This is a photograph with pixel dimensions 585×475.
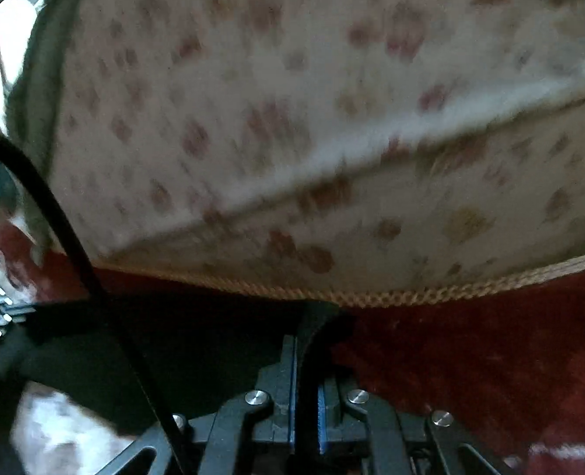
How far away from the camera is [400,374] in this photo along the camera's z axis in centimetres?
14.3

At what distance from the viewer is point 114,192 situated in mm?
253

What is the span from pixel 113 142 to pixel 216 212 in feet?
0.590

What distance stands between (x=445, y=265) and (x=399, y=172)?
6.5 cm

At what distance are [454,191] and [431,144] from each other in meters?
0.029

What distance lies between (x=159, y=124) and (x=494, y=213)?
0.269 m

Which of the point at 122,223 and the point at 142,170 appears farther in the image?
the point at 122,223

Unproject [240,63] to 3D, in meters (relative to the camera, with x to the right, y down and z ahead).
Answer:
(-0.041, -0.140, 0.180)

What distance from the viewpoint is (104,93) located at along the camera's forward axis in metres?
0.246

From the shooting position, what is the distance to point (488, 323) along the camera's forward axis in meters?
0.126

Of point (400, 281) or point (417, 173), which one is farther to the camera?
point (400, 281)

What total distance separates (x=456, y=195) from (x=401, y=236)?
43 millimetres

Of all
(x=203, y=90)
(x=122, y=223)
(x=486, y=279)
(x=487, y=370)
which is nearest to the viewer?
(x=487, y=370)

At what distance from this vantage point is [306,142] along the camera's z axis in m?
0.163

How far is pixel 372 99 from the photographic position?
0.144 metres

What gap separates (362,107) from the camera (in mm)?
147

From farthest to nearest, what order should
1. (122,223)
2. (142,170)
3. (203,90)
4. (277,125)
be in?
(122,223) → (142,170) → (203,90) → (277,125)

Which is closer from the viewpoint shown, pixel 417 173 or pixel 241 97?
pixel 417 173

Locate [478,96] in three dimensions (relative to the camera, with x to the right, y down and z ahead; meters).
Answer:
(0.105, -0.086, 0.113)

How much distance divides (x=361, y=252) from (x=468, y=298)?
7.7 centimetres

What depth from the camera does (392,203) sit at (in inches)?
5.94

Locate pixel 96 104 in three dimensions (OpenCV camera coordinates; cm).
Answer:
(-25.5, -18.7, 25.6)

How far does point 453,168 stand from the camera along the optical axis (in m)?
0.129
